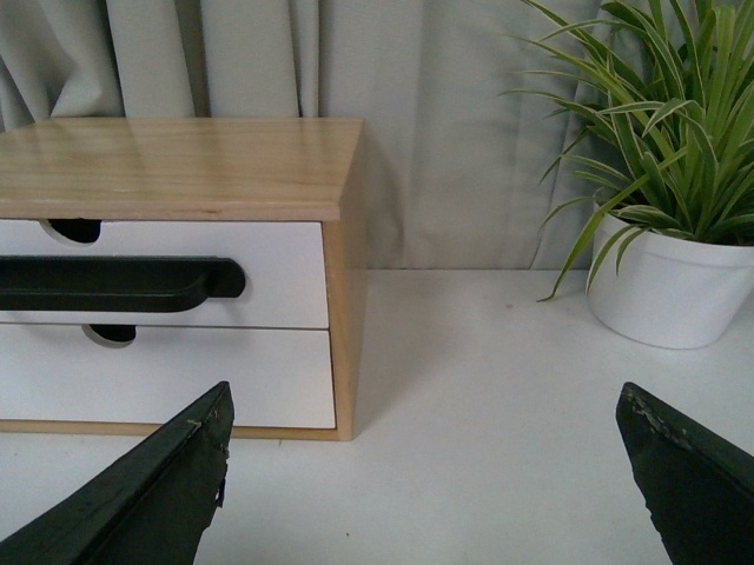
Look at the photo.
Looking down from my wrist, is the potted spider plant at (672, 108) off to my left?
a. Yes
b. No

b.

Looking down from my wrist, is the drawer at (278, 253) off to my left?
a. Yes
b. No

a.

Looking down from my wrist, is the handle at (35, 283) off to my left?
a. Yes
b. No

a.

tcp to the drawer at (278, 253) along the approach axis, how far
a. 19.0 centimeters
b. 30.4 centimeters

a.

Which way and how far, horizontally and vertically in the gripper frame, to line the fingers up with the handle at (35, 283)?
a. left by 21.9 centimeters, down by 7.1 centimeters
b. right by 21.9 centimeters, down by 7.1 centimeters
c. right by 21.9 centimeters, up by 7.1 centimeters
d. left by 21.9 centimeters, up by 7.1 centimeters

a.

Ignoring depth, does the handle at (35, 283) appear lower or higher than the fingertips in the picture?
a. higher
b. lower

a.

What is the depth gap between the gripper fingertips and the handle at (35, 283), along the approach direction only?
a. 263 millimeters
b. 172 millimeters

b.

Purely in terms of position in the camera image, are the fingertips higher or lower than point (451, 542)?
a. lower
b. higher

b.

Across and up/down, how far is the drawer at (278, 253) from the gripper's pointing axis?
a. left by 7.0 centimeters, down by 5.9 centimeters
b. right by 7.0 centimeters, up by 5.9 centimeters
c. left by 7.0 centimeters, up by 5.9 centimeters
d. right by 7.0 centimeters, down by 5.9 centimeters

a.

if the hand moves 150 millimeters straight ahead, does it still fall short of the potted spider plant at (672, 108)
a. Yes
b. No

a.

